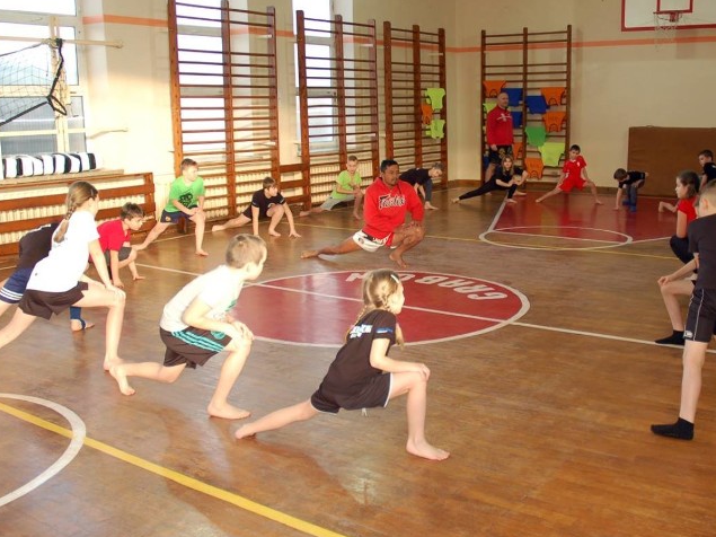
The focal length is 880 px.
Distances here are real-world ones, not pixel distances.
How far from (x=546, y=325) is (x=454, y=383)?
1.78 meters

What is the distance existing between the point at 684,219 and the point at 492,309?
1903mm

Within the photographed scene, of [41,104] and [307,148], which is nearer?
[41,104]

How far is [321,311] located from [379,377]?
11.9 ft

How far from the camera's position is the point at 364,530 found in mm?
4015

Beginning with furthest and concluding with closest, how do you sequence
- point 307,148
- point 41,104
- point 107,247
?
1. point 307,148
2. point 41,104
3. point 107,247

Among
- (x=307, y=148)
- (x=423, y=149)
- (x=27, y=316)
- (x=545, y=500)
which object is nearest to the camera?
(x=545, y=500)

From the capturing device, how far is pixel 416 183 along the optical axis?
1426 cm

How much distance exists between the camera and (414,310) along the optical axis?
26.8 feet

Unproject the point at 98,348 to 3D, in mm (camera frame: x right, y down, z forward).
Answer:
(-2103, 645, 7255)

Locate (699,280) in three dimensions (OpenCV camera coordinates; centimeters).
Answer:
(198, 7, 504)

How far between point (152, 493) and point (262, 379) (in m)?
1.86

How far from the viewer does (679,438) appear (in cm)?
494

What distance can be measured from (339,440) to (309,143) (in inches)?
449

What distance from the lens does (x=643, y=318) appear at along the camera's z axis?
25.3ft

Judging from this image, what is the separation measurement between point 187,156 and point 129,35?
79.3 inches

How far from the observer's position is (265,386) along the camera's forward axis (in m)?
6.12

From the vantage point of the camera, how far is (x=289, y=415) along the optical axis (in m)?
4.84

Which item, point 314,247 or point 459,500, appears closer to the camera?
point 459,500

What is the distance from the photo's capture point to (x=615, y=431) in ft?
16.8

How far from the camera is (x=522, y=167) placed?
57.4 ft

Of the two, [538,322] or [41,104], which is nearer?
[538,322]

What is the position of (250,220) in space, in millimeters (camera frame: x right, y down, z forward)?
(-1694, -760, 14028)
